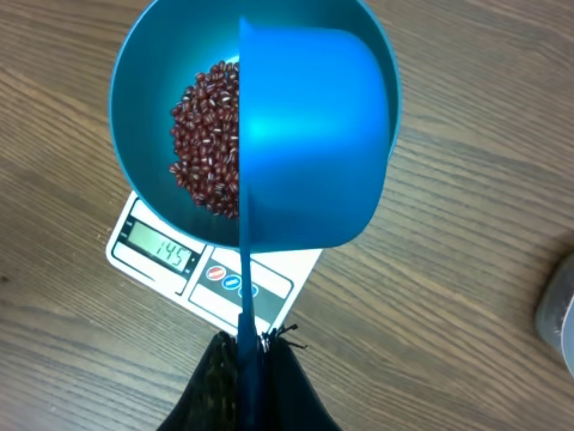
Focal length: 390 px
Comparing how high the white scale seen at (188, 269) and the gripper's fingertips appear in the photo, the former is higher.
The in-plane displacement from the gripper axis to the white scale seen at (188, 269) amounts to 6 cm to the left and 10 cm down.
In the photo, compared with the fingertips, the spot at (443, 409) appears lower.
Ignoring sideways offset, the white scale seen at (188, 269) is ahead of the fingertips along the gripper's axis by 19 cm.
